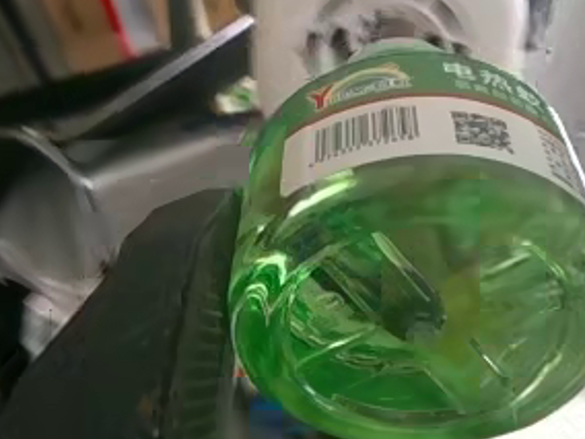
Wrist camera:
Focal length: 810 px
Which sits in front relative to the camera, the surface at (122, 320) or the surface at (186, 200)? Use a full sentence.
In the comparison between the surface at (122, 320) and the surface at (186, 200), the closer to the camera is the surface at (122, 320).
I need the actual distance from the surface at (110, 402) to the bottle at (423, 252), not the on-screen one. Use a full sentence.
The bottle at (423, 252) lies at a distance from the surface at (110, 402) of about 3 centimeters.
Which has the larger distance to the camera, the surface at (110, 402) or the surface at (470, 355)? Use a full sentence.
Of the surface at (110, 402) and the surface at (470, 355), the more remote from the camera is the surface at (470, 355).
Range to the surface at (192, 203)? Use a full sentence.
The surface at (192, 203) lies at roughly 9 centimeters from the camera.
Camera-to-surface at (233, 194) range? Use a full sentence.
The surface at (233, 194) lies at roughly 10 centimeters from the camera.
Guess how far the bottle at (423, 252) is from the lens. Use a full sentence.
In camera coordinates, the bottle at (423, 252) has a depth of 8 centimeters.
